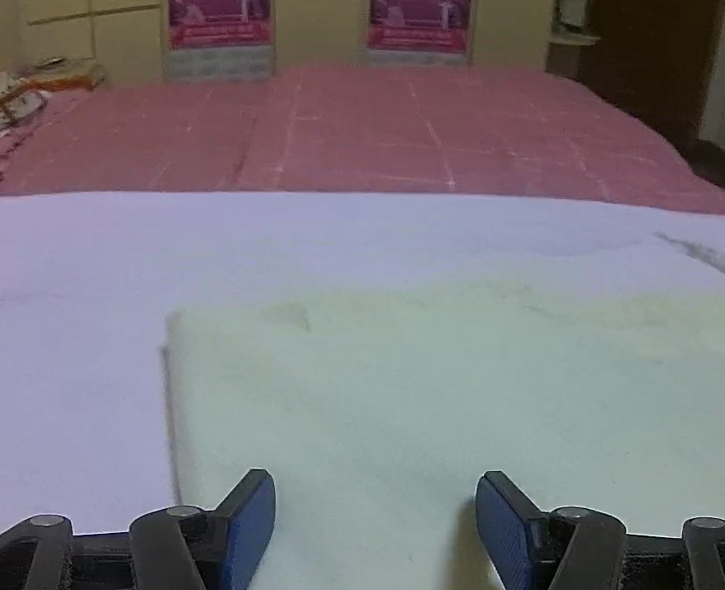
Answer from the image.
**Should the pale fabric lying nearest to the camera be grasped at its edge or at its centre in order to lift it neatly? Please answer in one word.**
Edge

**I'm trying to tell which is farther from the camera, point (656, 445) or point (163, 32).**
The farther one is point (163, 32).

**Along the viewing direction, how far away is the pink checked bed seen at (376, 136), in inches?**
It's roughly 49.1 in from the lens.

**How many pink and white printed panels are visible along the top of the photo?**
There are two printed panels.

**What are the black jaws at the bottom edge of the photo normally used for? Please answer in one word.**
Gripping

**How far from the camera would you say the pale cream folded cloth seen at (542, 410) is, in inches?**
The camera is 7.2 in from the pale cream folded cloth seen at (542, 410).

